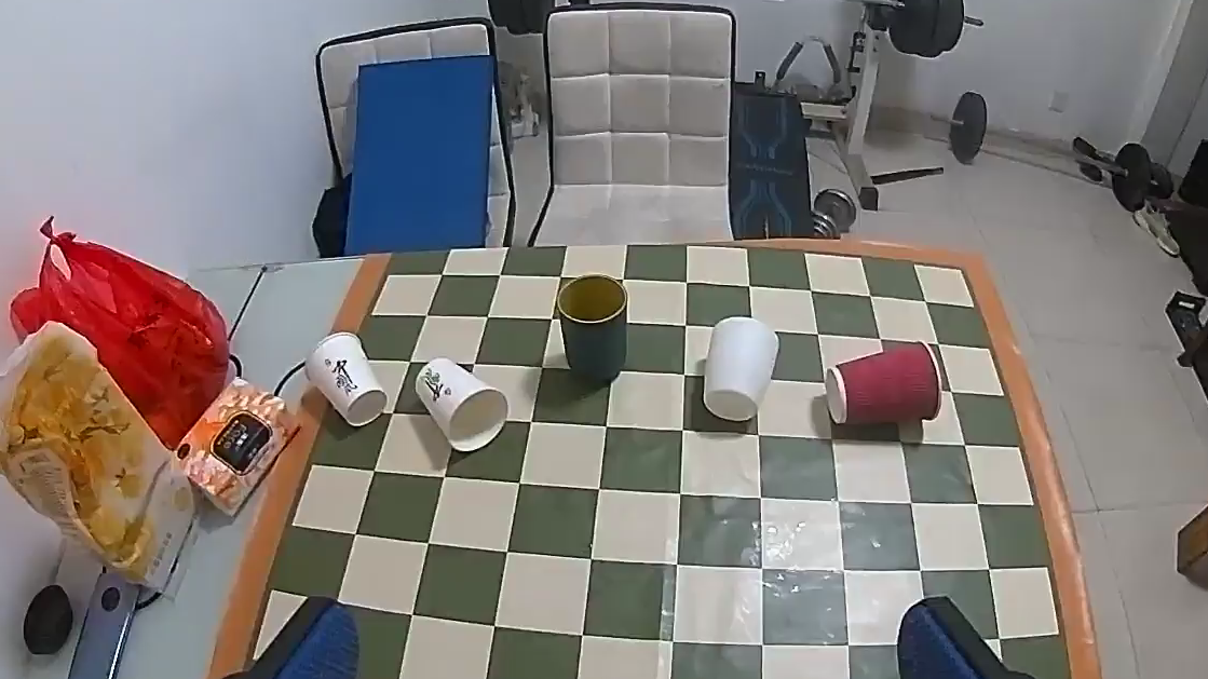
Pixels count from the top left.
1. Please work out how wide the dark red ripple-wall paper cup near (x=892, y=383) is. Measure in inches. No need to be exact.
3 inches
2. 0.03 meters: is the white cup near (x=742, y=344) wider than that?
yes
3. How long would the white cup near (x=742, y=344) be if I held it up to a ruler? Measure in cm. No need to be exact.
11 centimeters
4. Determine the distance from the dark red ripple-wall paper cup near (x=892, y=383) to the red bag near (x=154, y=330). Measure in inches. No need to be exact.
33 inches
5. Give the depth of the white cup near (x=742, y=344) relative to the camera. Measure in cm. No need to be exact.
68 centimeters
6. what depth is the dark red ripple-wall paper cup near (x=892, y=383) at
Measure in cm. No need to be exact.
64 centimeters
